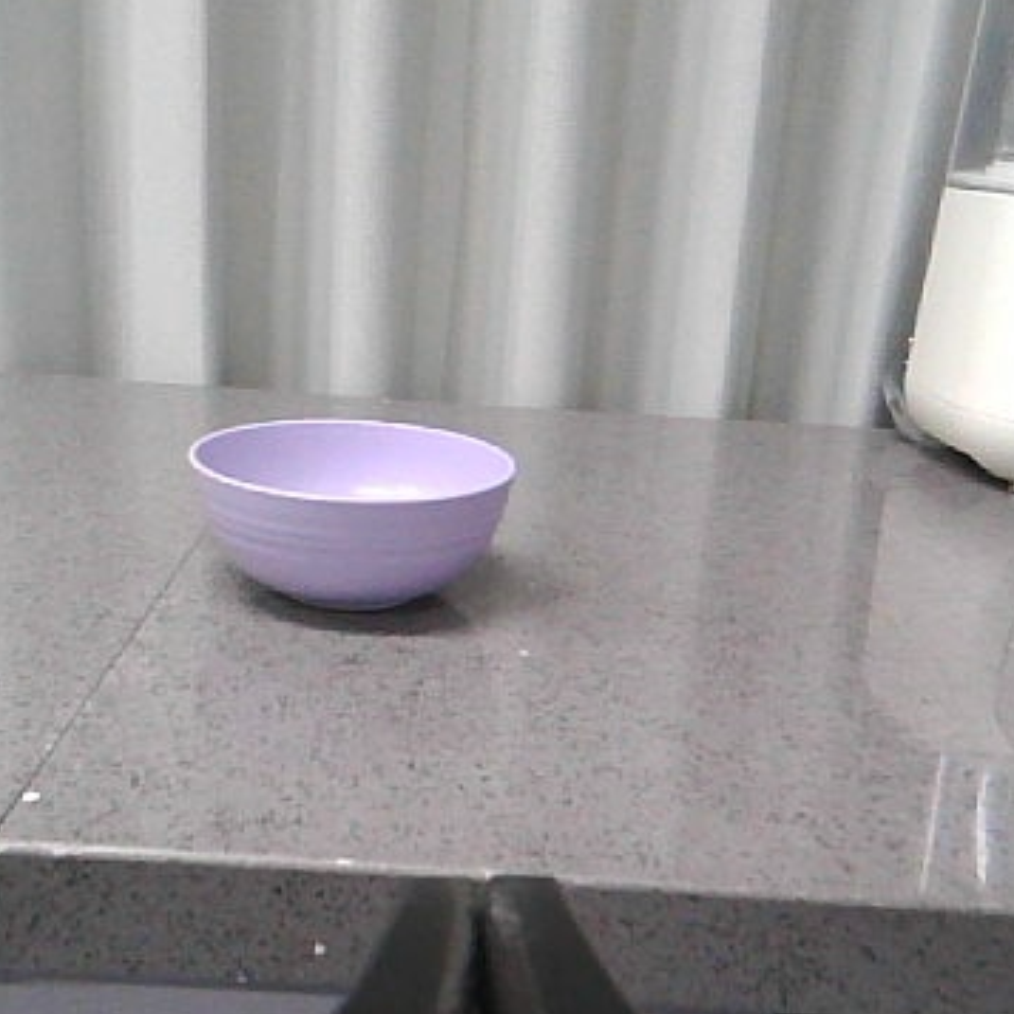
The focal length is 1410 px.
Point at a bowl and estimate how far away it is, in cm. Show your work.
Position in the image: (345, 515)
Edges: (208, 515), (501, 515)
Size in the image = 501 - 208 = 293 px
Actual size ~ 11.5 cm
Depth = focal length * actual size / size in the image = 1410 * 11.5 / 293 = 55.3 cm
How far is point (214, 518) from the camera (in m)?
0.560
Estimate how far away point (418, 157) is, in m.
0.962
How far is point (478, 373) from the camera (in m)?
1.015
